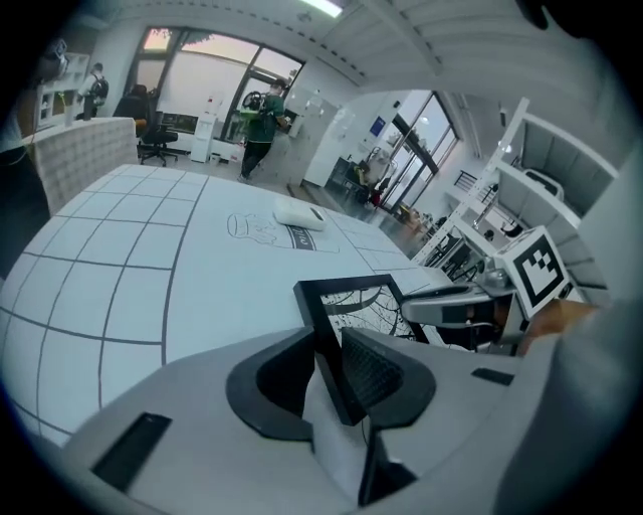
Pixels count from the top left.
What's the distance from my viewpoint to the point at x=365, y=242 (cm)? 38.6 centimeters
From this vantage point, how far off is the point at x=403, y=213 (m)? 5.570 meters
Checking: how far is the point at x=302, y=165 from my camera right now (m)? 2.814 meters
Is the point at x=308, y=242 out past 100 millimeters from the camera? yes
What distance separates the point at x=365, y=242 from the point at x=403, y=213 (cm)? 622.9 centimeters
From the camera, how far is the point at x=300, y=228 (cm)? 27.4 centimeters
